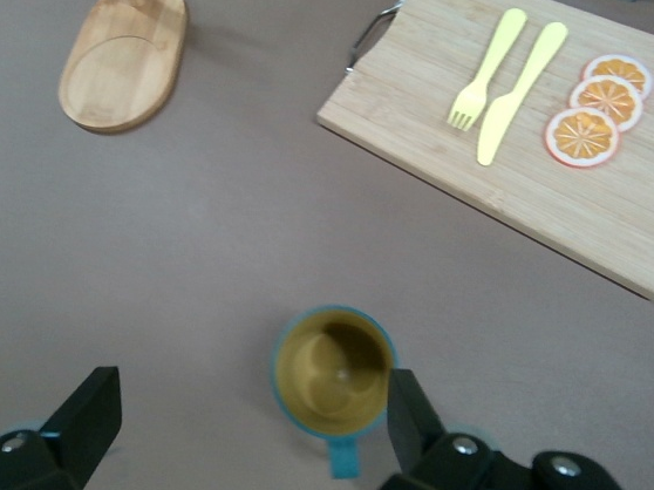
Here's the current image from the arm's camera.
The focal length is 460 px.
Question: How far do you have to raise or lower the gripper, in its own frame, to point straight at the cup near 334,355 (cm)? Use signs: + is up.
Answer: -4.5

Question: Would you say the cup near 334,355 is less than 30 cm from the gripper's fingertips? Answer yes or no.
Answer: Yes.

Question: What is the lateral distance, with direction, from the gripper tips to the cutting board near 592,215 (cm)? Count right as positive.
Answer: 27.1

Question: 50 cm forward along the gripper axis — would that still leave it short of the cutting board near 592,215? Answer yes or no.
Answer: No.

